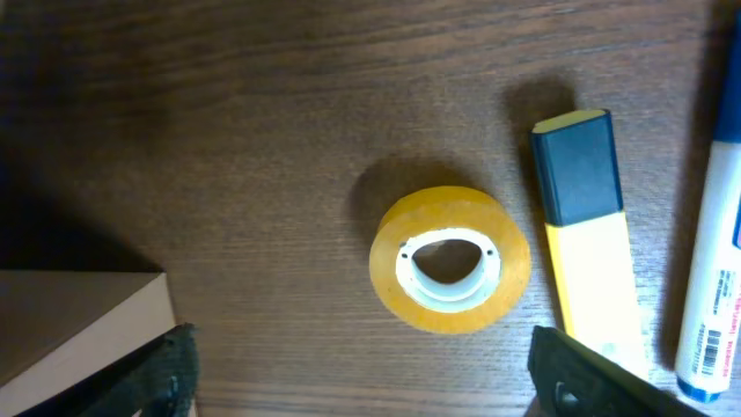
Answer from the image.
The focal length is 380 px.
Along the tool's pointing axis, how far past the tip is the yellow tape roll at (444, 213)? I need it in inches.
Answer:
The remaining forward travel before the fingers are even with the yellow tape roll at (444, 213) is 1.8 inches.
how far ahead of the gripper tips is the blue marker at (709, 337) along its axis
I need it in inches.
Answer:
In the gripper's forward direction, the gap from the tips to the blue marker at (709, 337) measures 1.3 inches.
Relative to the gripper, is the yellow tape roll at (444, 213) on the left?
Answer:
No
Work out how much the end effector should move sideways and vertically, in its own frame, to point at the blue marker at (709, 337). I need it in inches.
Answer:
To center the blue marker at (709, 337) on the tool axis, the gripper moves 4.9 inches right and 1.1 inches down.
